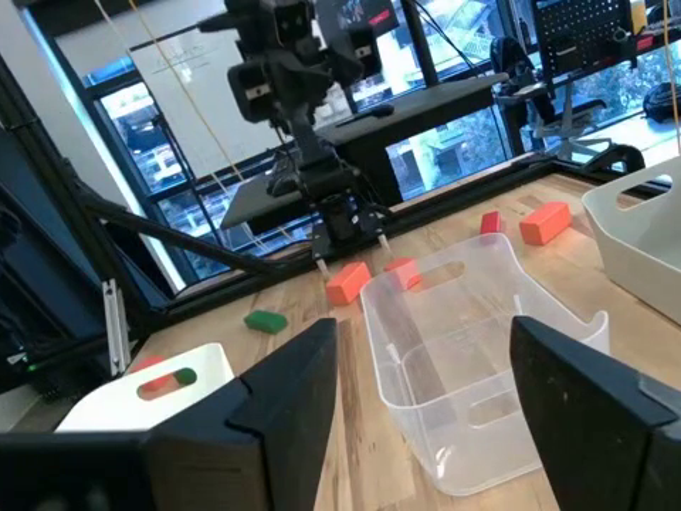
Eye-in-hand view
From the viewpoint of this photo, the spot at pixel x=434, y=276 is 0.45 m away.
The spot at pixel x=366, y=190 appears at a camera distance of 0.82 m.
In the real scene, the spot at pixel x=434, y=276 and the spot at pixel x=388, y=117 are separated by 0.77 m, point to point.
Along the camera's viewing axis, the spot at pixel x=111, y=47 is 3.24 m out.
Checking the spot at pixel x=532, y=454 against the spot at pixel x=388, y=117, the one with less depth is the spot at pixel x=532, y=454.
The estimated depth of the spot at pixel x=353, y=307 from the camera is 0.58 m.
